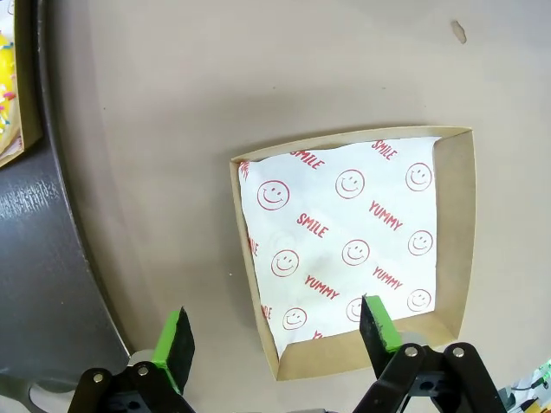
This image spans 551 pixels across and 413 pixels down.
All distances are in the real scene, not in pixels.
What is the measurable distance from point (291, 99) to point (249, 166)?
0.04 metres

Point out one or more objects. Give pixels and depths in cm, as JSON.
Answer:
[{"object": "empty box", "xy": [456, 224], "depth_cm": 17.5}]

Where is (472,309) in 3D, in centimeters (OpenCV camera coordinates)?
(15.8, 8.2, 20.7)

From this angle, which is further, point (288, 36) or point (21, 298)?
point (21, 298)

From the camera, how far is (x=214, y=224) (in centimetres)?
18.3

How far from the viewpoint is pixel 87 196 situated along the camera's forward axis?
0.18m

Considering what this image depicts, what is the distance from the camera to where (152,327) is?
0.20 m

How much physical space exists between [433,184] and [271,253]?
0.361 feet

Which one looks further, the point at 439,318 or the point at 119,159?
the point at 439,318

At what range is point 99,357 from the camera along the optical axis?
0.675 ft

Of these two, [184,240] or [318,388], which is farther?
[318,388]

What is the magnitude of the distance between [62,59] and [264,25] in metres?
0.13

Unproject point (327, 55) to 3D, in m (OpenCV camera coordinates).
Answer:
(0.029, -0.084, 0.159)

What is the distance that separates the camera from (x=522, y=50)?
156 mm

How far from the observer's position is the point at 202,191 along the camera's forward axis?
0.18 metres

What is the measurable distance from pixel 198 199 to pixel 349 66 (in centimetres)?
11.5

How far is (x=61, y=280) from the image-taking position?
0.19 metres

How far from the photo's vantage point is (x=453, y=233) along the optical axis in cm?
17.9
